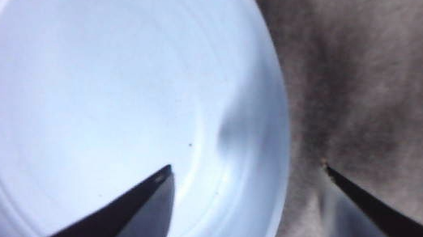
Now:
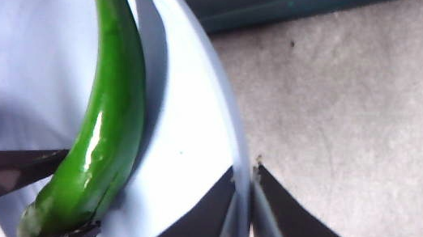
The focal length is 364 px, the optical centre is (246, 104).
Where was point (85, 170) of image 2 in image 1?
out of view
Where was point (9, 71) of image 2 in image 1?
out of view
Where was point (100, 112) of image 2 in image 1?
out of view
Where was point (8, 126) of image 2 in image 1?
out of view
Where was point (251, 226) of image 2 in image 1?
on the gripper
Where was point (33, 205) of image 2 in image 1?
out of view
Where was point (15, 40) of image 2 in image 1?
out of view
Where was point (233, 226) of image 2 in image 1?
on the gripper
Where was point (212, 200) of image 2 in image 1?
on the gripper
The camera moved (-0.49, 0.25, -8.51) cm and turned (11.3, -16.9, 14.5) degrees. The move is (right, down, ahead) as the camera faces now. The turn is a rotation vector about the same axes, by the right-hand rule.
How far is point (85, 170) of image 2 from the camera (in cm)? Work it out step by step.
Match in image 1: out of view, so can't triangulate
Depth ~ 15.9 cm
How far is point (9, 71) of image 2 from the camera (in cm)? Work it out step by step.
Match in image 1: out of view, so can't triangulate
Depth ~ 20.3 cm
